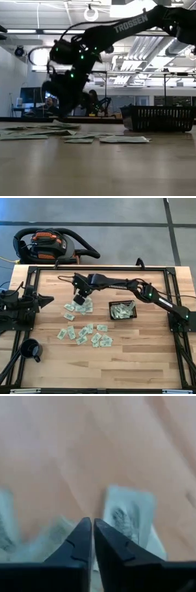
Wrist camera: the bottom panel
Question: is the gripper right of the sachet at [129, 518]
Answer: no

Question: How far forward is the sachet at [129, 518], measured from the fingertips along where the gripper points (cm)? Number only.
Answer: 1.8

